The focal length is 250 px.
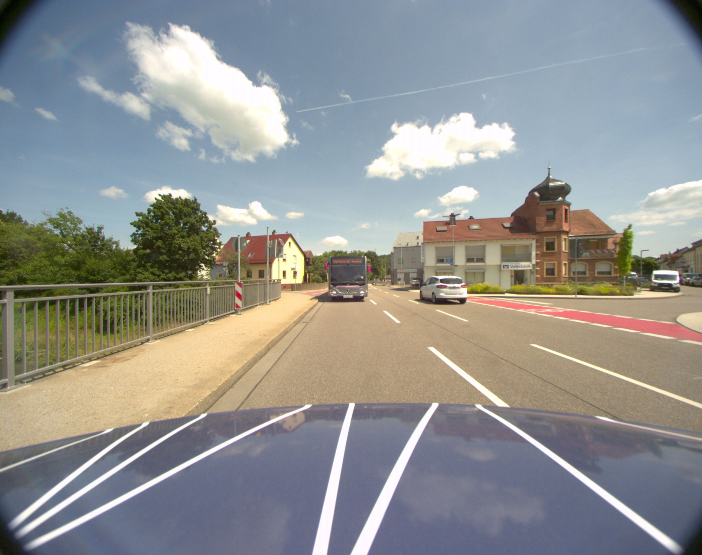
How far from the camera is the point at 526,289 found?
21.0 meters

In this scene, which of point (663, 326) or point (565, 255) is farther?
point (565, 255)

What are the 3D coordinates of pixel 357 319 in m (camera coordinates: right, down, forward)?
(0.20, 1.56, 9.87)

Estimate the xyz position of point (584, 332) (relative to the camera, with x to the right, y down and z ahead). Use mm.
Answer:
(6577, 1465, 6989)

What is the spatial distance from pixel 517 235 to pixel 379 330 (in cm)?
2811

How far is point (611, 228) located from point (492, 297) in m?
23.2

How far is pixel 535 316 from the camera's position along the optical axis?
9.55 meters

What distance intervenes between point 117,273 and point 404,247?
154 ft

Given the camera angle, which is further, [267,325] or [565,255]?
[565,255]

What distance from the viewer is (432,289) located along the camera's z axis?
1434cm

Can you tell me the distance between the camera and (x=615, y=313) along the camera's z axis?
1031 centimetres

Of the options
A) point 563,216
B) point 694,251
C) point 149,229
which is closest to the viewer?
point 149,229

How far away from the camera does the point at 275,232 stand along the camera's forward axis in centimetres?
4208

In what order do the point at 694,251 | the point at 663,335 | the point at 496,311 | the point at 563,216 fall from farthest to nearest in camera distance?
the point at 694,251, the point at 563,216, the point at 496,311, the point at 663,335

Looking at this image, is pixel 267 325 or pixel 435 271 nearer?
pixel 267 325

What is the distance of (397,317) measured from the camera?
33.0 feet

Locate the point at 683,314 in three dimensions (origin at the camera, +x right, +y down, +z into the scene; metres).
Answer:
(13.62, 1.40, 10.13)

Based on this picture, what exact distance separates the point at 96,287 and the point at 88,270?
594 centimetres

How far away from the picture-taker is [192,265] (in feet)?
88.6

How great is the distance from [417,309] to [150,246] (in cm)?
3009

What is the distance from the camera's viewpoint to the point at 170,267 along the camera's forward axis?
26.4 metres

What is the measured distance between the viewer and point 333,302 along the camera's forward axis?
1697cm

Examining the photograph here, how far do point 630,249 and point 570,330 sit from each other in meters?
26.4
